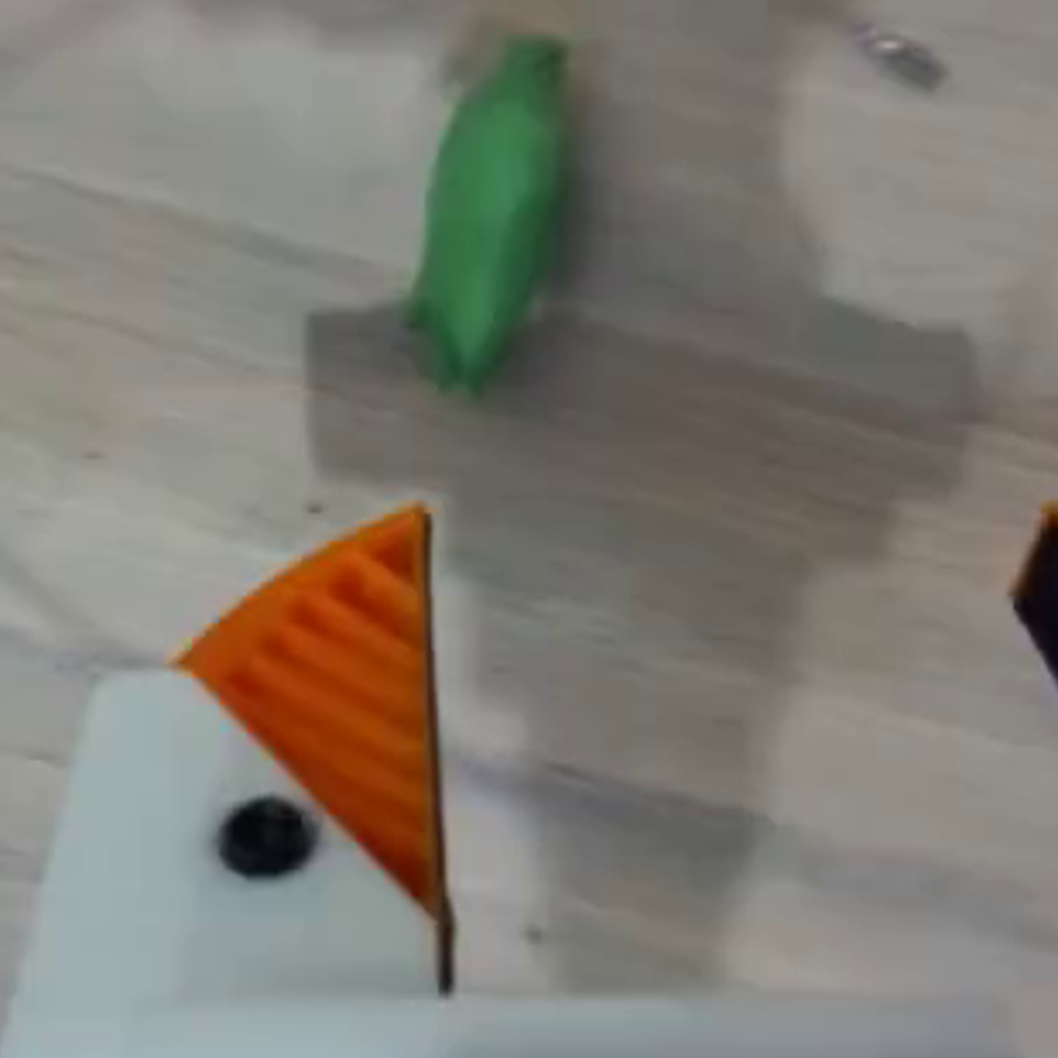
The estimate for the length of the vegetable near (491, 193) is 9.7 centimeters.
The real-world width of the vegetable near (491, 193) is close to 3.9 centimeters.
